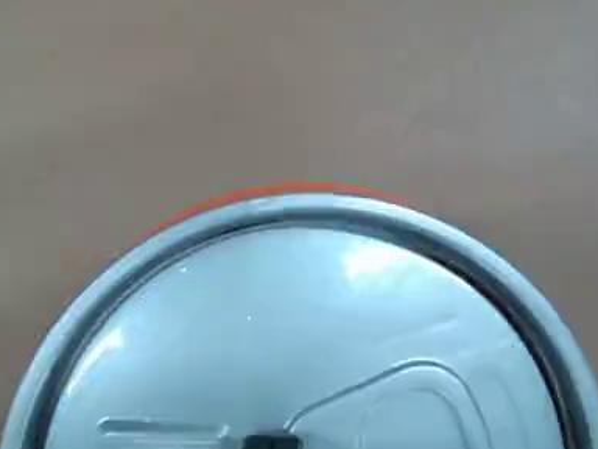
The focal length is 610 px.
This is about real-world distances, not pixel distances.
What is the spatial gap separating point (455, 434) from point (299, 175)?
0.231 m

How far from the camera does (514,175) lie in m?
0.372

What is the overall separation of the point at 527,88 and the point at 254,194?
0.182m

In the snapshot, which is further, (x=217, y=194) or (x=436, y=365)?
(x=217, y=194)

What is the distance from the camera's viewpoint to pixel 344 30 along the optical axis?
1.236 ft

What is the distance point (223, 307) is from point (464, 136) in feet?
0.851

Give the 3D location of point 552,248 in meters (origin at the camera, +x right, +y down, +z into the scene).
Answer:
(0.157, 0.015, 0.369)

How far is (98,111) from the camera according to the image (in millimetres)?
368

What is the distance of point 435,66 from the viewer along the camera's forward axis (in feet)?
1.235

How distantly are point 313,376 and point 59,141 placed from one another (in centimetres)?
27.1

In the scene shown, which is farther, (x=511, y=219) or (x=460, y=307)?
(x=511, y=219)

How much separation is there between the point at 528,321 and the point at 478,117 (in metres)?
0.237

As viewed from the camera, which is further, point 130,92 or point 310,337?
point 130,92

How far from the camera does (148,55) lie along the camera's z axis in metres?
0.372

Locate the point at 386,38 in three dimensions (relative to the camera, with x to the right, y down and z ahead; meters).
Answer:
(0.055, -0.115, 0.377)

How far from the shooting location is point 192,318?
0.158 meters

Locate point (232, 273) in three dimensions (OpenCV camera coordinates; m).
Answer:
(-0.017, 0.013, 0.159)

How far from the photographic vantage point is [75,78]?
369 millimetres

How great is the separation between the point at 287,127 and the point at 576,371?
0.248m

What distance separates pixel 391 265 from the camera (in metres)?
0.160

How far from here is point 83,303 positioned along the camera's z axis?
0.157m
